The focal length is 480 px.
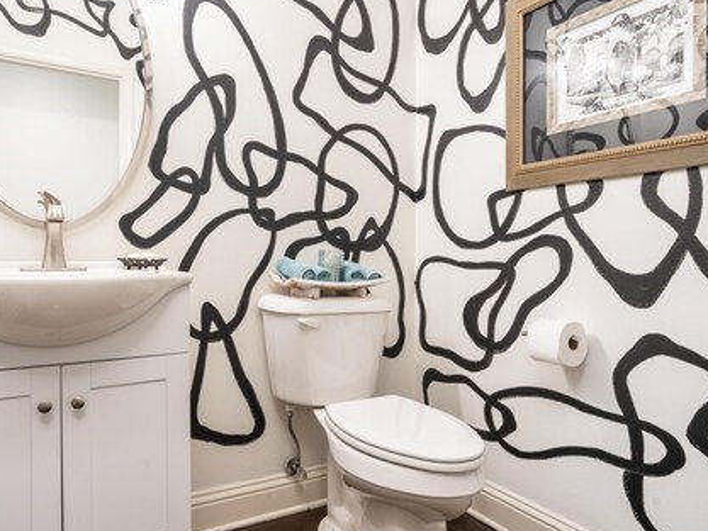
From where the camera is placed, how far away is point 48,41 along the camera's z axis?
129 cm

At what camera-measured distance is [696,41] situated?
1242mm

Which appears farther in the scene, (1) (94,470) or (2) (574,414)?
(2) (574,414)

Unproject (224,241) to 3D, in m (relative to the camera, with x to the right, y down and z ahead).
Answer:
(-0.44, -0.08, 1.60)

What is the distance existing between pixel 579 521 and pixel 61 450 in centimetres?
142

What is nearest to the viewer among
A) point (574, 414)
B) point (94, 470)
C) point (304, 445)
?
point (94, 470)

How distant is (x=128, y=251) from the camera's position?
4.67ft

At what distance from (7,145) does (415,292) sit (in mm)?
1517

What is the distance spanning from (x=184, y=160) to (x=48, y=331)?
73cm

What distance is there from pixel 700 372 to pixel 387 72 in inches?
55.4

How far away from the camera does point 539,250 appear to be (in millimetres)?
1599

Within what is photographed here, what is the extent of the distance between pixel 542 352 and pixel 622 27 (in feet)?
2.93

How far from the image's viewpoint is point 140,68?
1.42 meters

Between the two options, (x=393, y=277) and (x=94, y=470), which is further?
(x=393, y=277)

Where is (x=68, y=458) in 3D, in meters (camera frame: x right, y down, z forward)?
(-0.67, 0.45, 1.06)

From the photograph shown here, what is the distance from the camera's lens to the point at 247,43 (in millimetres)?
1615

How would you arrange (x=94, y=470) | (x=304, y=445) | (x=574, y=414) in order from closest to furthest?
(x=94, y=470), (x=574, y=414), (x=304, y=445)

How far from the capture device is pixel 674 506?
1.30 meters

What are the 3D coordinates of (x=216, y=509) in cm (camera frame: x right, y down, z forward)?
(-46, 81, 157)

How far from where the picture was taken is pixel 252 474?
5.45 ft

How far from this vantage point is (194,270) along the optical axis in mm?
1540

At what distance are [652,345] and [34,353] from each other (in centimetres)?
151

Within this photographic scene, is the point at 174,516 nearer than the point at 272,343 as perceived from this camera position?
Yes
